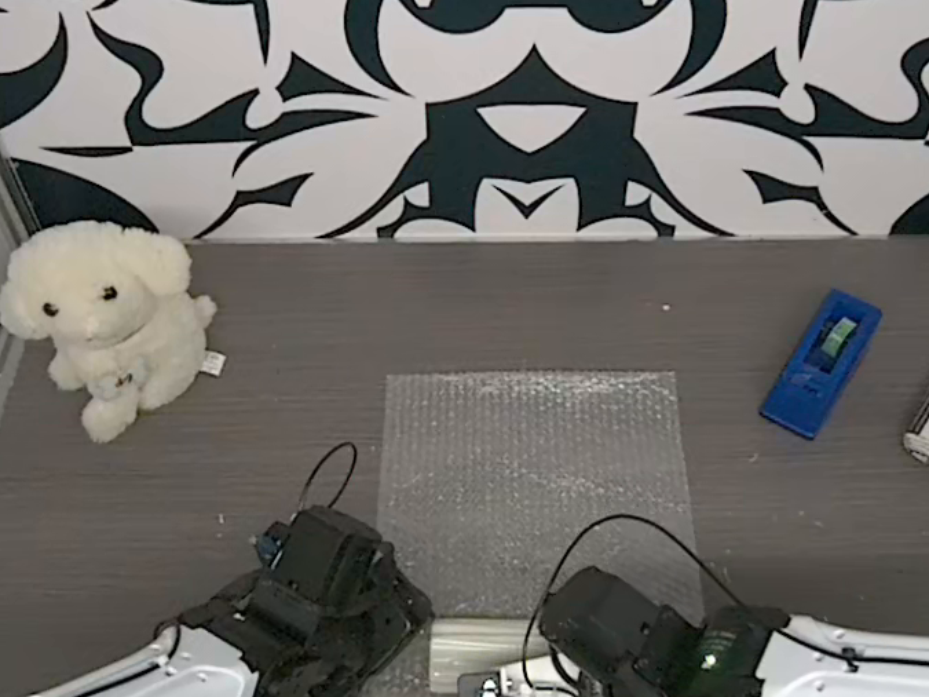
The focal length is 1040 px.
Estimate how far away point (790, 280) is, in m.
1.22
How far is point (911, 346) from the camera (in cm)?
111.3
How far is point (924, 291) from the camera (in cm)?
122.4
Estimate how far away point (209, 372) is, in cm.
111.1
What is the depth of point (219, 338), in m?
1.13
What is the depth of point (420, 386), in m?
1.09
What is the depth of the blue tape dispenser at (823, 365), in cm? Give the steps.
Physical span ≈ 15.5 cm
Edge pixels: (785, 429), (861, 301)
Span in the image = √((861 − 785)² + (429 − 301)²) = 149 px
Distance from the camera = focal length × physical span ÷ span in the image = 1040 × 15.5 ÷ 149 = 108.2 cm
